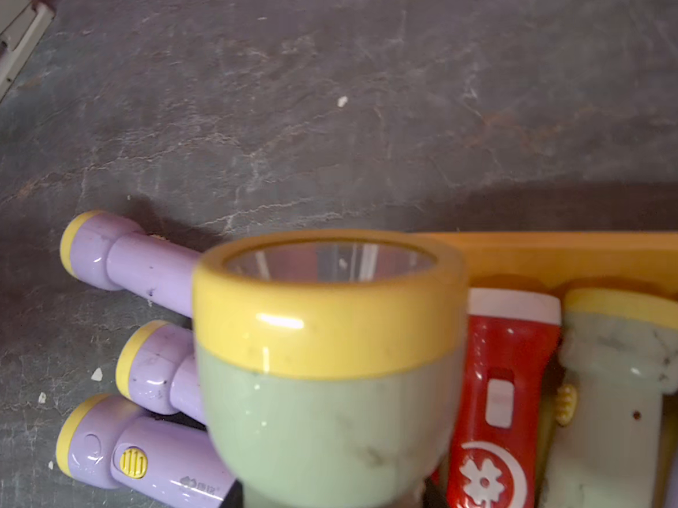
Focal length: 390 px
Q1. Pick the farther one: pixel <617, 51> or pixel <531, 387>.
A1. Pixel <617, 51>.

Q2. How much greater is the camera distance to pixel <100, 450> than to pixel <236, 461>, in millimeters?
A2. 126 mm.

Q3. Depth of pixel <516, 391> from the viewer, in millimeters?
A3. 160 mm.

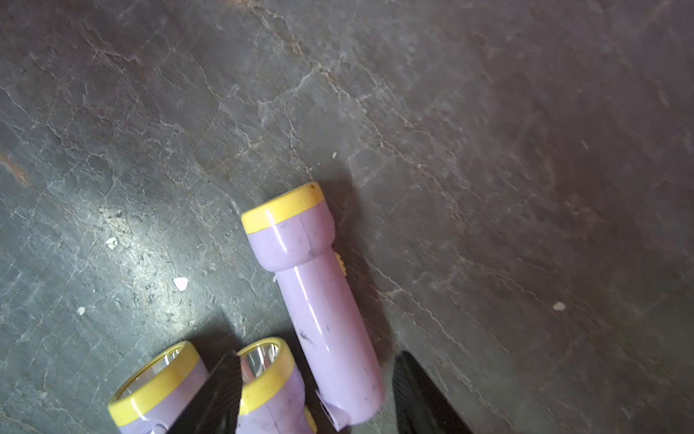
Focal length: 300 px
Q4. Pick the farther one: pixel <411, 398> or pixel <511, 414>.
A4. Pixel <511, 414>.

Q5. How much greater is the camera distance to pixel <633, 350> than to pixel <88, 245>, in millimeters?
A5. 52 mm.

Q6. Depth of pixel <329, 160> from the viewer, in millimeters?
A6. 185 mm.

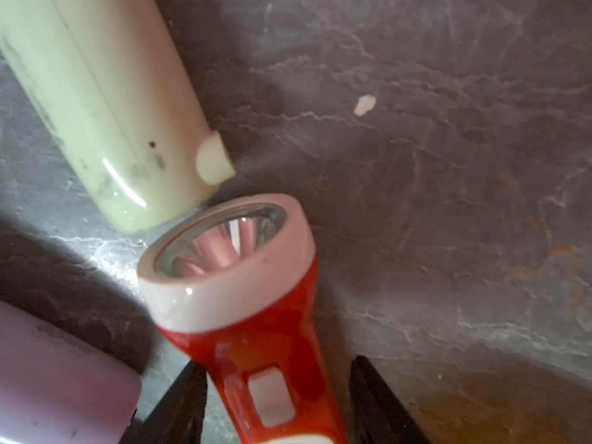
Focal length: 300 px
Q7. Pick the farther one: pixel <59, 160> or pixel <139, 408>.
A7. Pixel <139, 408>.

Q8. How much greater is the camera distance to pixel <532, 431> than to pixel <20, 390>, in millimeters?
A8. 65 mm.

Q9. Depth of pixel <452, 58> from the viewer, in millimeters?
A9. 98 mm.

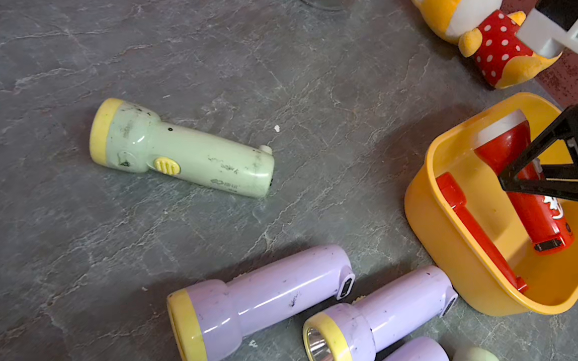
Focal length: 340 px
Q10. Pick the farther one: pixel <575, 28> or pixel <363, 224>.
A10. Pixel <363, 224>.

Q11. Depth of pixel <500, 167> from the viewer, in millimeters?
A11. 271 mm.

